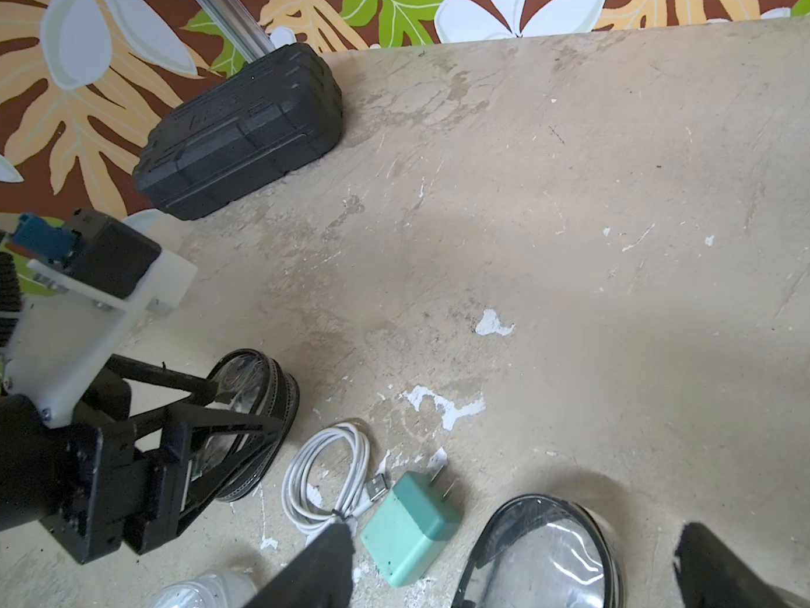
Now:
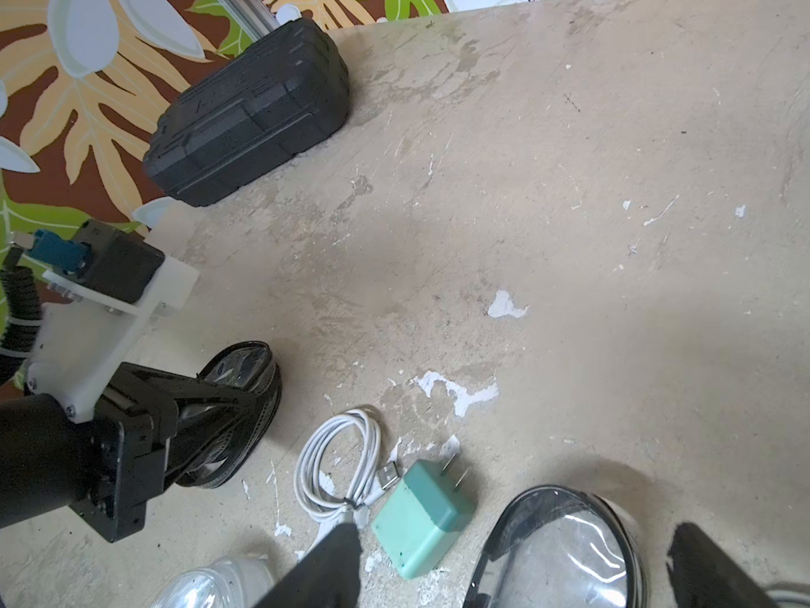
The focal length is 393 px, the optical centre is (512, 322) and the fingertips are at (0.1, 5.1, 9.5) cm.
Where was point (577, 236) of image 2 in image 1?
[560, 259]
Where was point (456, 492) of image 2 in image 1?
[444, 502]
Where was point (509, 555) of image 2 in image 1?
[494, 562]
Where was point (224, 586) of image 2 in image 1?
[209, 599]
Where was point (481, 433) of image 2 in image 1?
[468, 446]
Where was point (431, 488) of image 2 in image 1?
[419, 498]
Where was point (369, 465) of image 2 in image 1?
[358, 477]
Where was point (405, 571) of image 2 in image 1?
[393, 580]
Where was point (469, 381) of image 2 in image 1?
[456, 395]
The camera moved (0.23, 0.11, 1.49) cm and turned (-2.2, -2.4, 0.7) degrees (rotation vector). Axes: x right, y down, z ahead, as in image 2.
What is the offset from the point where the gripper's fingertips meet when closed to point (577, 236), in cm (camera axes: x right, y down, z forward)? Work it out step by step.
In image 1: (560, 259)
Lens distortion: small
Without the rotation = (560, 259) rotated by (2.2, 2.4, -0.7) degrees = (576, 242)
Disparity in y = 242 - 236 = 6 px, too small to triangulate
Depth: about 28.6 cm
Right of the camera: about 4.7 cm
Down from the camera: about -5.9 cm
Offset = (right, down, depth) - fingertips = (4.7, -5.9, 28.6) - (0.1, 5.1, 9.5) = (4.6, -11.0, 19.1) cm
Between the fingers? no
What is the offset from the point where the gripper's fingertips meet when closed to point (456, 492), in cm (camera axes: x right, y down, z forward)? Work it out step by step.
In image 1: (444, 502)
Lens distortion: small
Without the rotation = (444, 502) rotated by (2.2, 2.4, -0.7) degrees = (464, 484)
Disparity in x = 464 - 456 = 8 px, too small to triangulate
Depth: about 23.1 cm
Right of the camera: about -3.2 cm
Down from the camera: about 9.3 cm
Offset = (right, down, depth) - fingertips = (-3.2, 9.3, 23.1) - (0.1, 5.1, 9.5) = (-3.3, 4.2, 13.6) cm
Between the fingers? no
